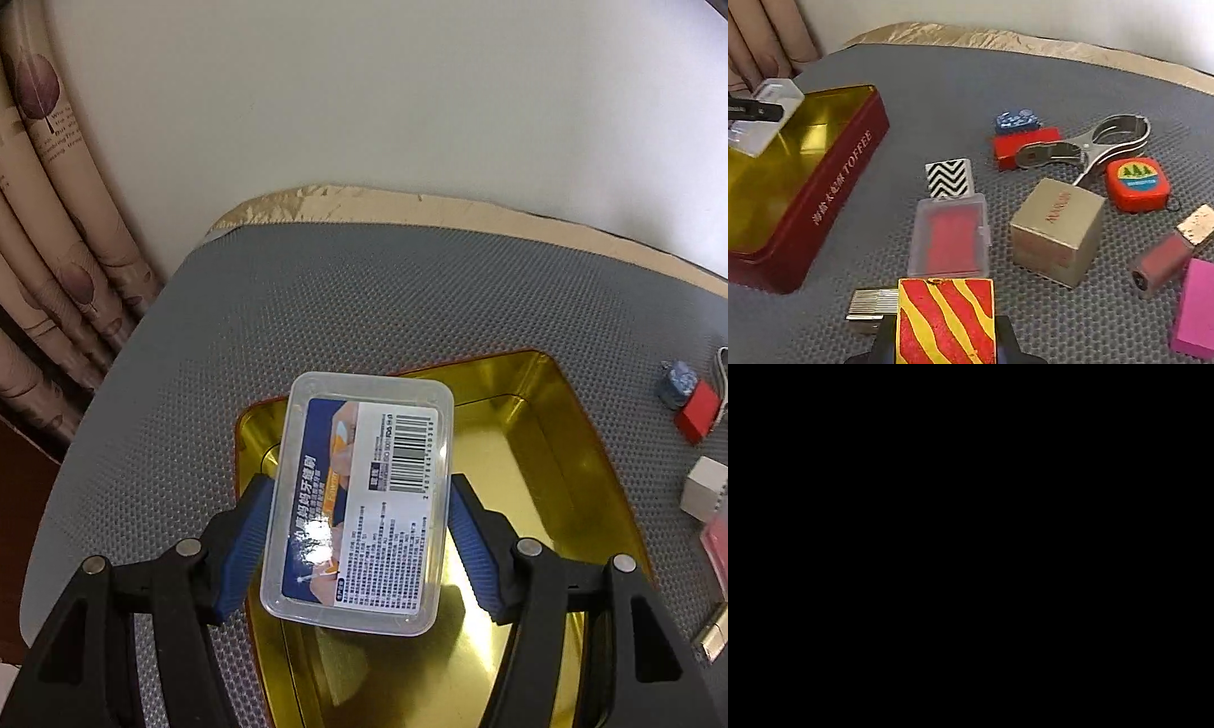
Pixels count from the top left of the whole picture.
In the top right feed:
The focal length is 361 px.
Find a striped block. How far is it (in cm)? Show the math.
Position in the image: (945, 327)
Edge pixels: (896, 327), (994, 327)
Size in the image = 994 - 896 = 98 px
True size ≈ 2.8 cm
Depth = focal length · true size / size in the image = 361 · 2.8 / 98 = 10.3 cm
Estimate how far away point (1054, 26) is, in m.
0.431
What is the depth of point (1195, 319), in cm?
14.6
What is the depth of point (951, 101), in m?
0.364
